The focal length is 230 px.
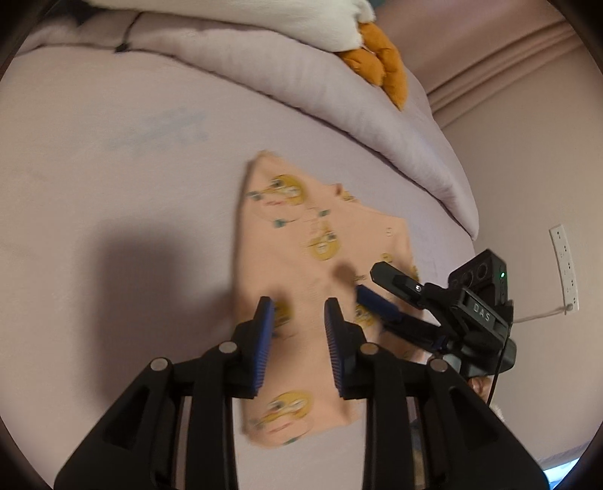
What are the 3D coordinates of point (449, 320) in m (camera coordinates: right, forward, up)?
(0.106, 0.135, -0.051)

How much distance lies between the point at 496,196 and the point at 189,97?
119.5cm

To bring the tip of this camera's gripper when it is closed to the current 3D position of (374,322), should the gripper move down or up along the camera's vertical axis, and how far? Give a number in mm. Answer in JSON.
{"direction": "down", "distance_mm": 39}

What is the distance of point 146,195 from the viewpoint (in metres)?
0.136

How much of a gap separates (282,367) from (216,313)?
5.8 cm

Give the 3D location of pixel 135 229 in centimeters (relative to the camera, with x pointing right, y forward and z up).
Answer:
(-11.1, 12.7, 1.3)

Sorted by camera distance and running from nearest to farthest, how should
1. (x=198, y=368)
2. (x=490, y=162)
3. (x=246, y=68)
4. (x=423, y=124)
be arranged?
(x=198, y=368), (x=246, y=68), (x=423, y=124), (x=490, y=162)

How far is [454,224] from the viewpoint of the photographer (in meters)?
0.539

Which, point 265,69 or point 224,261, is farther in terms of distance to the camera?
point 265,69

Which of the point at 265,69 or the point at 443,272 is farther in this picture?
the point at 443,272

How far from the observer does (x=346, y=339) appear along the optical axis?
0.269ft

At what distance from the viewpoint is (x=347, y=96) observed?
0.875ft

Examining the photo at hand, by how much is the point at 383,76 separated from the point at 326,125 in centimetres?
26.1

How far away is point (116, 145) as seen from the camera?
13.0 centimetres

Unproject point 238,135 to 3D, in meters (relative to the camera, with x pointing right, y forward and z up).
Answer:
(-0.062, 0.206, 0.113)

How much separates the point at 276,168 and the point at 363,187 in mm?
159

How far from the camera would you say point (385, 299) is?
0.212 metres

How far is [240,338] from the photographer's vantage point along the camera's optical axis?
0.083 m

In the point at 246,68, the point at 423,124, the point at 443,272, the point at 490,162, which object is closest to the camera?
the point at 246,68

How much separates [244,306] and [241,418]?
0.082m

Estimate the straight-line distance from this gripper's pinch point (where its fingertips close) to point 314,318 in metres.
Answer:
0.043

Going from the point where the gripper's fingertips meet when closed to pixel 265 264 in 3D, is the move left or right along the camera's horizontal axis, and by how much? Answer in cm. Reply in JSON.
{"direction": "left", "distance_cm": 2.5}

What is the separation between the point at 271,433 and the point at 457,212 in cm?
62.1

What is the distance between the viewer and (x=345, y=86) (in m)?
0.262

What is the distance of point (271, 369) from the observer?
14.0 cm

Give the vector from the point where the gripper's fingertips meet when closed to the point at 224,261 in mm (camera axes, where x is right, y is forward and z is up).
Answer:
(-54, 29, 26)

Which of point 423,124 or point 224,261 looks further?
point 423,124
